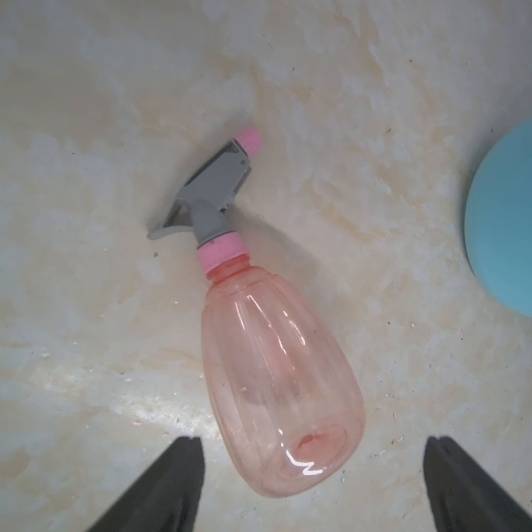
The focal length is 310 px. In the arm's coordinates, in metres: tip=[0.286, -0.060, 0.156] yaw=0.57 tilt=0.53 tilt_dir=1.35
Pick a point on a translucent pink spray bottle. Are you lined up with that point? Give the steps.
Translucent pink spray bottle: pixel (285, 397)
Spot straight below the gripper: (247, 352)
Offset right in the picture ≈ 0.018 m
Offset up in the picture ≈ -0.022 m
Picture right, in the arm's axes = (cos(yaw), sin(yaw)) = (cos(0.57), sin(0.57)) = (0.842, 0.540)
Picture up, in the arm's axes = (-sin(yaw), cos(yaw)) = (-0.540, 0.842)
Move = offset right * picture right + offset up * picture up = 0.018 * (0.842, 0.540) + (-0.022) * (-0.540, 0.842) = (0.027, -0.009) m
Goal = tip + move = (0.286, -0.060) + (0.027, -0.009) = (0.313, -0.069) m
Length of the move = sqrt(0.027^2 + (-0.009)^2) = 0.028 m
Lined up (within 0.02 m)? 0.028 >= 0.02, so no
